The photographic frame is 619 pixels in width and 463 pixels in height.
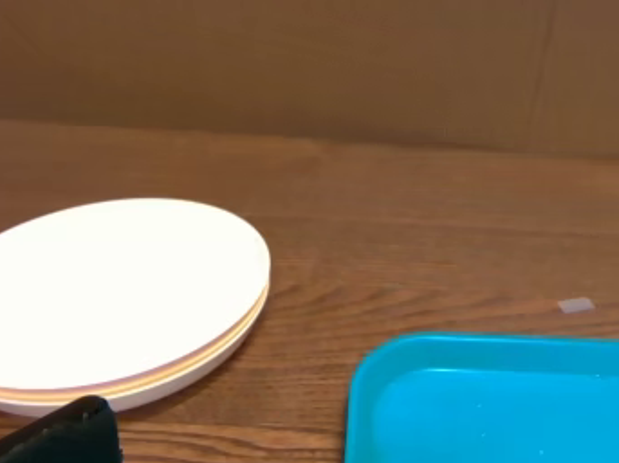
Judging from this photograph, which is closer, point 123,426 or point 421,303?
point 123,426

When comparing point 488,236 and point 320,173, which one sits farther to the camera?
point 320,173

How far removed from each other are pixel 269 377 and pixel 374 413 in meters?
0.06

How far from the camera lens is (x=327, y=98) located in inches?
23.49

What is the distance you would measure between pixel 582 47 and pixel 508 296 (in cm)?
29.3

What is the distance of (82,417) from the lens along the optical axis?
0.09 m

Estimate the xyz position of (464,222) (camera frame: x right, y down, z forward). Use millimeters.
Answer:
(129, -7, 471)

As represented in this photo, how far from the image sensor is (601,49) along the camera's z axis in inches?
20.83

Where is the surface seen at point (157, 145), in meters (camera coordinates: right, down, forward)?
(-0.142, -0.083, 0.588)

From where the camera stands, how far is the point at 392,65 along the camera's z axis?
567 millimetres

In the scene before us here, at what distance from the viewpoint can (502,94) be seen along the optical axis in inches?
22.37

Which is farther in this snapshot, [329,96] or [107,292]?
[329,96]

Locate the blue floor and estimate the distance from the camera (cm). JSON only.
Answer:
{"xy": [545, 435], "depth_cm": 28.8}

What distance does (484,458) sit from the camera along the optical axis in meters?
0.28

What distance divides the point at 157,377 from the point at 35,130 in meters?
0.40

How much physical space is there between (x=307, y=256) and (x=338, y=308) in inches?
2.46

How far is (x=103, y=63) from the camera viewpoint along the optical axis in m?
0.61

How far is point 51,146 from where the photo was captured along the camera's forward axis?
0.58 m
